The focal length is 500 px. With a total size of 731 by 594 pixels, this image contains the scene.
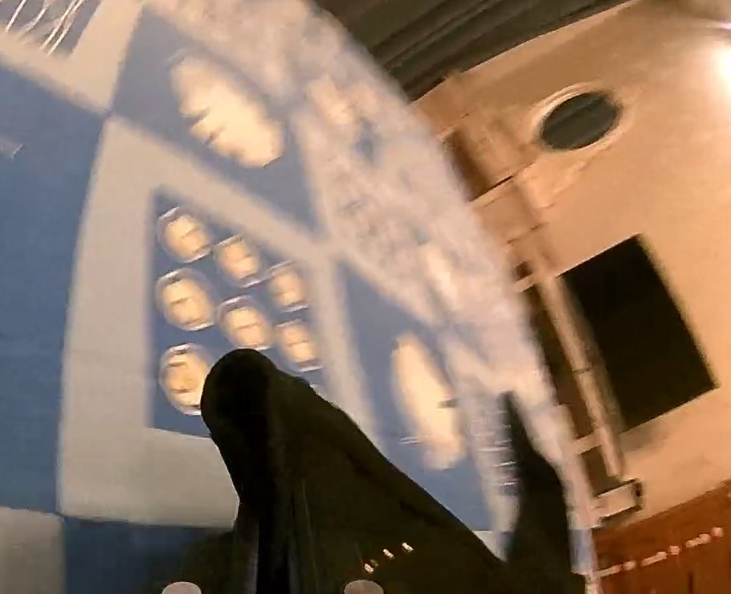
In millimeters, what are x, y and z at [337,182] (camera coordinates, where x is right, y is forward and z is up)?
(-29, 568, 134)

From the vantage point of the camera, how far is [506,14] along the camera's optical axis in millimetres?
2891

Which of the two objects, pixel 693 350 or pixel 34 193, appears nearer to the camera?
pixel 34 193

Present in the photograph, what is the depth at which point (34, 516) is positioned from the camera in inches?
5.08

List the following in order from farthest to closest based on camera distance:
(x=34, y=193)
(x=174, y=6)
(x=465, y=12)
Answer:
(x=465, y=12) → (x=174, y=6) → (x=34, y=193)

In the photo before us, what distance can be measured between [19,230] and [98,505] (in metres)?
0.129

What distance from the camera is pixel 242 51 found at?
55.4 cm

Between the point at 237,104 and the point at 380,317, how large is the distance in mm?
251

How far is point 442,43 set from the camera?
3010 mm

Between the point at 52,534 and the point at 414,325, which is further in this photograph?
the point at 414,325

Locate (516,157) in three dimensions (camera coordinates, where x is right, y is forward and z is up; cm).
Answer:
(95.0, 286.6, 86.6)

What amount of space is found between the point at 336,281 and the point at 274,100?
26.2 cm

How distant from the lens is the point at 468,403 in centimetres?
58.3

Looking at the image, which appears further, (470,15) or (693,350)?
(470,15)

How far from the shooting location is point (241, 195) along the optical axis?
0.366 metres

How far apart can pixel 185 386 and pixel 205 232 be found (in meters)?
0.115

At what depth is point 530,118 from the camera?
3.140 meters

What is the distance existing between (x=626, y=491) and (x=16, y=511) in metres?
2.229

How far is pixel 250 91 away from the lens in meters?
0.498

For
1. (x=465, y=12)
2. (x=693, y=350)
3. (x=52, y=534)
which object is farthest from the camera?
(x=465, y=12)

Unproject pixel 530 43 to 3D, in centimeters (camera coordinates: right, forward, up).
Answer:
(126.5, 311.4, 185.8)

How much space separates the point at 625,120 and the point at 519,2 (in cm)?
103.4

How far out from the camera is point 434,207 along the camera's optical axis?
1003 millimetres
